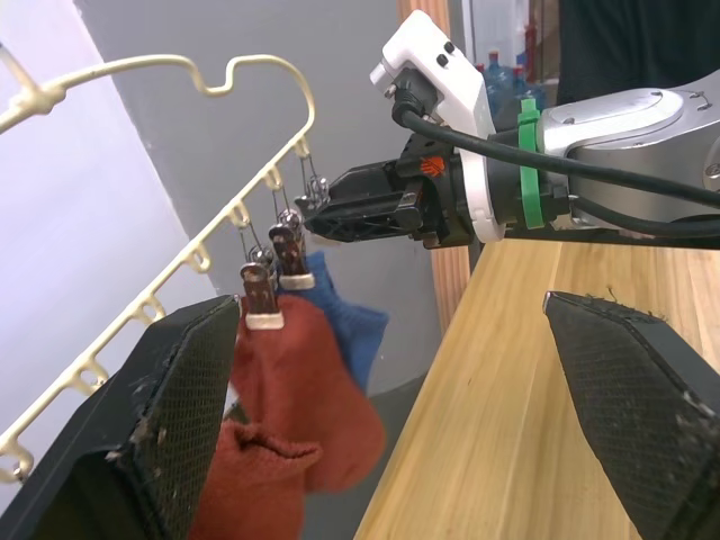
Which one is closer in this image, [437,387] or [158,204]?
[437,387]

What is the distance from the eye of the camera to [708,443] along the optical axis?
5.8cm

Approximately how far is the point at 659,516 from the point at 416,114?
0.159 metres

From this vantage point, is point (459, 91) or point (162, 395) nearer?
point (162, 395)

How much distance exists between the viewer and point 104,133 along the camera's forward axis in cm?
84.3

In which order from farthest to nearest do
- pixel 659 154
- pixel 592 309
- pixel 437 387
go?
pixel 437 387, pixel 659 154, pixel 592 309

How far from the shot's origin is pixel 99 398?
6.4 cm

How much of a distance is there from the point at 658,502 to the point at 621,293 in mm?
460

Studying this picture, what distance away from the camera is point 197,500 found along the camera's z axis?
74mm

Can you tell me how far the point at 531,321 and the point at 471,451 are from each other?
16.6 centimetres

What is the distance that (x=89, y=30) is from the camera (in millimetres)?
816

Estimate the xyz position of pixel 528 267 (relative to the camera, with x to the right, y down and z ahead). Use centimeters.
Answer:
(20.6, 0.3, 53.6)

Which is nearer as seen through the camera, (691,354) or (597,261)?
(691,354)

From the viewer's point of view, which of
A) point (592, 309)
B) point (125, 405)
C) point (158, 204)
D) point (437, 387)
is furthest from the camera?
point (158, 204)

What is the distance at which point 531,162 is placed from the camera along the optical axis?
177 mm

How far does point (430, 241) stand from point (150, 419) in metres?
0.210

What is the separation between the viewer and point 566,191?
0.688 ft

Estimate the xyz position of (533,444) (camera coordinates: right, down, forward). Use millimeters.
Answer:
(143, 147, 358)

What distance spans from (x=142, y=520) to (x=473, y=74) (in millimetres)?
206

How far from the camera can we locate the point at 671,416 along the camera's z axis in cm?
6.4

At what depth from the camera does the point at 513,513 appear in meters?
0.317

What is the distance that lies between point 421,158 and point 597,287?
0.350 m

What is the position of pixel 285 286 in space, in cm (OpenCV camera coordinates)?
(-4.3, 1.3, 26.4)
